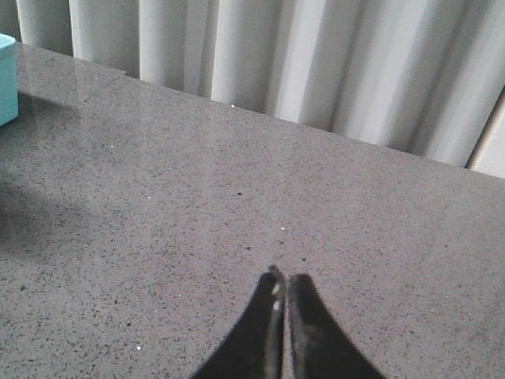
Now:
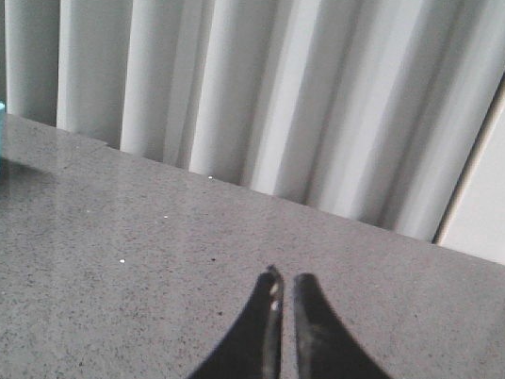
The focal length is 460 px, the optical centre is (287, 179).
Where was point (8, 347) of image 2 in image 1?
[45, 287]
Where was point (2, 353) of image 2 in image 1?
[40, 293]
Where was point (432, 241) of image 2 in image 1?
[466, 166]
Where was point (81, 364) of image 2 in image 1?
[116, 302]
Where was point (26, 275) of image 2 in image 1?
[57, 215]
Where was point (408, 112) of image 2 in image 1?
[445, 27]
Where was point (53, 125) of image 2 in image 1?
[69, 55]
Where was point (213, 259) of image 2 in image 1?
[239, 193]
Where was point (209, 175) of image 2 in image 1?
[231, 104]
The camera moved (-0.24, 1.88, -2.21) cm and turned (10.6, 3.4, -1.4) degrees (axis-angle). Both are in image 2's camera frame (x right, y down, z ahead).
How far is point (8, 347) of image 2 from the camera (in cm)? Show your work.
Match in image 1: (45, 287)
Lens distortion: small
With the camera's turn undone = (45, 287) rotated by (-10.6, -3.4, 1.4) degrees = (-12, 381)
Shift in y = 381 − 347 = 34 px
Pixels from centre = 381 − 179 = 202 px
Depth = (focal length × move down − pixels from centre × move ahead) ÷ shift = (460 × 1.88 − 202 × (-2.21)) ÷ 34 = (864.8 − (-446.42)) ÷ 34 = 1311.22 ÷ 34 = 38.6 cm
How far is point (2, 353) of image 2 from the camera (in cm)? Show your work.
Match in image 1: (40, 293)
Lens distortion: small
With the camera's turn undone = (40, 293) rotated by (-10.6, -3.4, 1.4) degrees = (-19, 388)
Shift in y = 388 − 353 = 35 px
Pixels from centre = 388 − 179 = 209 px
Depth = (focal length × move down − pixels from centre × move ahead) ÷ shift = (460 × 1.88 − 209 × (-2.21)) ÷ 35 = (864.8 − (-461.89)) ÷ 35 = 1326.69 ÷ 35 = 37.9 cm
